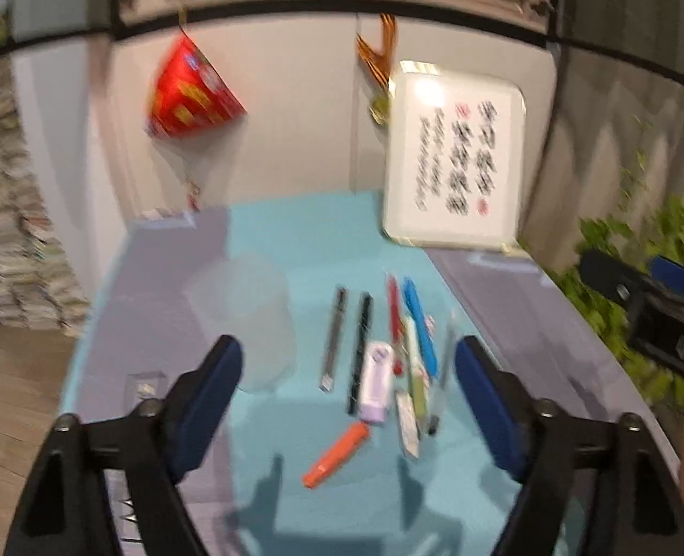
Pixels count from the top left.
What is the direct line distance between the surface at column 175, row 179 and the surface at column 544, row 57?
94.4cm

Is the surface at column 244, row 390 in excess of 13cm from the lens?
Yep

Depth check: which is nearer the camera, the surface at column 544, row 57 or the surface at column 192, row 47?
The surface at column 192, row 47

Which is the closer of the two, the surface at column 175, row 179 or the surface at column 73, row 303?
The surface at column 175, row 179

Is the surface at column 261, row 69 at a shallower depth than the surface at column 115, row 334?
Nope

